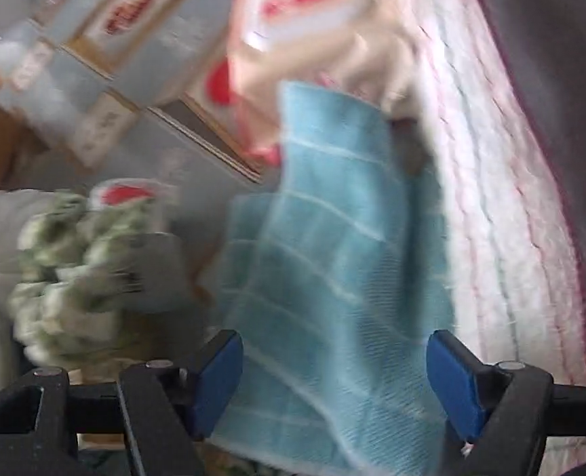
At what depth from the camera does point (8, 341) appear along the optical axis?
0.24 metres

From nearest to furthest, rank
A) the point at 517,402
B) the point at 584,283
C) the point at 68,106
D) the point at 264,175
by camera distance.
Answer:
1. the point at 517,402
2. the point at 584,283
3. the point at 264,175
4. the point at 68,106

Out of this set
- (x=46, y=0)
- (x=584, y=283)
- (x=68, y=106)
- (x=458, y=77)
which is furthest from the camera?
(x=46, y=0)

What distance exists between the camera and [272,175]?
0.979ft

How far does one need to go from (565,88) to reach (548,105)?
0.01 m

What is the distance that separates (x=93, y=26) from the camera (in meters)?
0.48

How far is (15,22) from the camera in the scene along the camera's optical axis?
1.51 m

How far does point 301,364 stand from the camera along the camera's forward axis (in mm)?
232

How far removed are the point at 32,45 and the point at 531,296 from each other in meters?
0.61

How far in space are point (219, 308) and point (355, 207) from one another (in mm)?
101

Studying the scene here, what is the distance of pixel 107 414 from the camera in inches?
3.30

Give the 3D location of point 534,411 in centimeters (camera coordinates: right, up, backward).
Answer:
(3.9, -2.9, -7.3)

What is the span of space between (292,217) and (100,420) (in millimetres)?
175

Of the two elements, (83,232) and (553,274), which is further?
(83,232)

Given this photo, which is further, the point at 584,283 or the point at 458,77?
the point at 458,77

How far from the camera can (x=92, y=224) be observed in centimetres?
21.7

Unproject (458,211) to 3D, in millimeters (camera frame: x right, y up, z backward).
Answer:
(66, 10, -197)

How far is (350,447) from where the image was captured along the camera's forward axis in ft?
0.62

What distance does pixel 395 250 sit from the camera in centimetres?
20.9

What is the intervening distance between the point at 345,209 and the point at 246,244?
0.07 metres

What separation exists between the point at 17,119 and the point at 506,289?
47.1 centimetres

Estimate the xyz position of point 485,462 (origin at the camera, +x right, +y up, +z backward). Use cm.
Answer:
(2.7, -3.2, -6.3)

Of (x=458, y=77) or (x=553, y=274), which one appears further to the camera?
(x=458, y=77)
